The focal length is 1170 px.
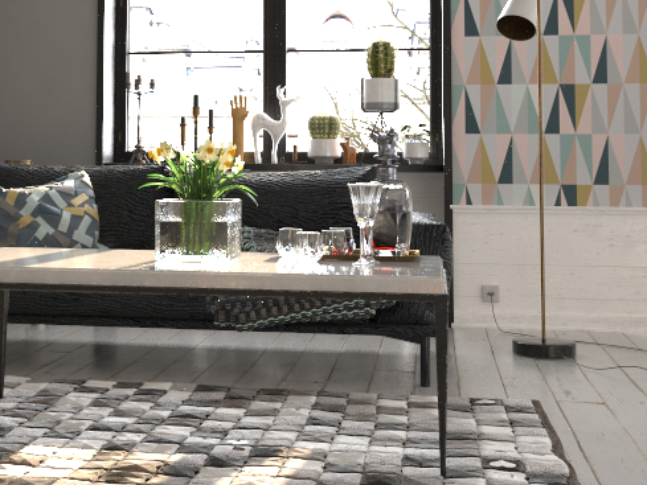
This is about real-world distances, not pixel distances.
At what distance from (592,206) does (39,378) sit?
2.87 meters

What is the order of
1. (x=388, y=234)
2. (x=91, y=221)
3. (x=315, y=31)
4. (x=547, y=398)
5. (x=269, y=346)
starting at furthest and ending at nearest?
(x=315, y=31) → (x=269, y=346) → (x=91, y=221) → (x=547, y=398) → (x=388, y=234)

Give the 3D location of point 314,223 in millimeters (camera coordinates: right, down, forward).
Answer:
(-39, -77, 4835)

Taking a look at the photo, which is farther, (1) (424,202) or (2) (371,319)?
(1) (424,202)

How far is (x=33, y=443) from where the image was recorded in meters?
3.25

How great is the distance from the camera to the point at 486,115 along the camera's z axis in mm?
5892

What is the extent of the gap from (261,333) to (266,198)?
0.93 m

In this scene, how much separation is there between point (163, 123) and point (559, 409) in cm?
3414

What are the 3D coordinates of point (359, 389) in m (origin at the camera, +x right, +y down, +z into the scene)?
(0.12, 0.51, 4.28)

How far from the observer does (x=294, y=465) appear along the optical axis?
3096 millimetres

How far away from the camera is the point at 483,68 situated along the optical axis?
19.3 feet

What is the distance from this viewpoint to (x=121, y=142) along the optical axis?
20.6 ft

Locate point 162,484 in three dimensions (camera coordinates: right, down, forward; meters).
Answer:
(-0.39, 0.58, 2.89)

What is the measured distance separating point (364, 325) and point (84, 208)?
51.1 inches

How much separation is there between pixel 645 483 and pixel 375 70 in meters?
3.19

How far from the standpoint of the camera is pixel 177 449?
3.24 m

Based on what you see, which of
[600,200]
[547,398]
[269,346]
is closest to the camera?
[547,398]

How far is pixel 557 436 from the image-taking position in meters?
3.55

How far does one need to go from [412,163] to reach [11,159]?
211 cm

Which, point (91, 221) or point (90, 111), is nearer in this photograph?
point (91, 221)

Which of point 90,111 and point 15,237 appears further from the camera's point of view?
point 90,111

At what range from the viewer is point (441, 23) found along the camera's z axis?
19.9 feet

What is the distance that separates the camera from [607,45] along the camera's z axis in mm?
5818
